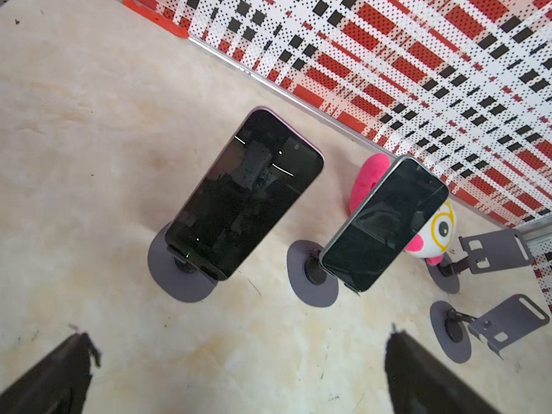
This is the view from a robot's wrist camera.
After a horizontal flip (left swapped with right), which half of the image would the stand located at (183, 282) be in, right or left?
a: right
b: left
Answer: a
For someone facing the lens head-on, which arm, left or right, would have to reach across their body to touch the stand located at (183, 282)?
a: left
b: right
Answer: a
